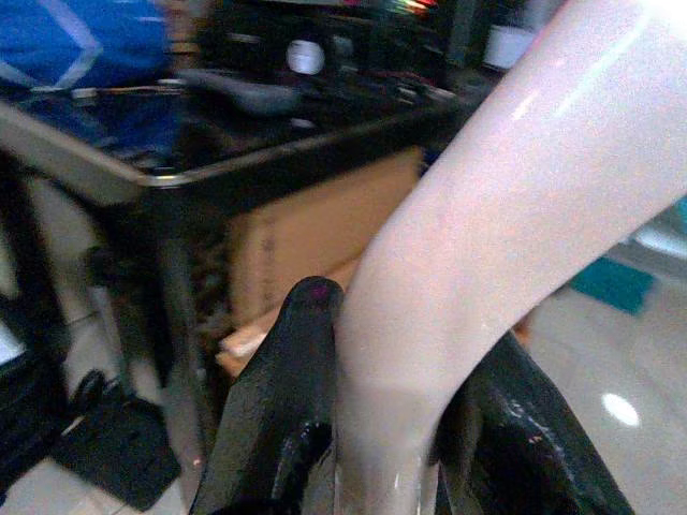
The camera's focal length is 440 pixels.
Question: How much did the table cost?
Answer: The photo can't show that.

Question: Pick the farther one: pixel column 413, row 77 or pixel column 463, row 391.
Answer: pixel column 413, row 77

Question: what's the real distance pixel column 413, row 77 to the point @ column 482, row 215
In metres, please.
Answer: 0.862 m

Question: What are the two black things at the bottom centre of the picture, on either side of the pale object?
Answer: The gripper's fingers

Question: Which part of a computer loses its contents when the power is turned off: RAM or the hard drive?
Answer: RAM

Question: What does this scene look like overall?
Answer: A smooth, pale, curved object fills much of the foreground, rising from between two black gripper fingers toward the upper right. Behind it is a dark-framed table with assorted items on top, and brown cardboard is visible beneath it. The floor is light and shiny, and the background is blurry.

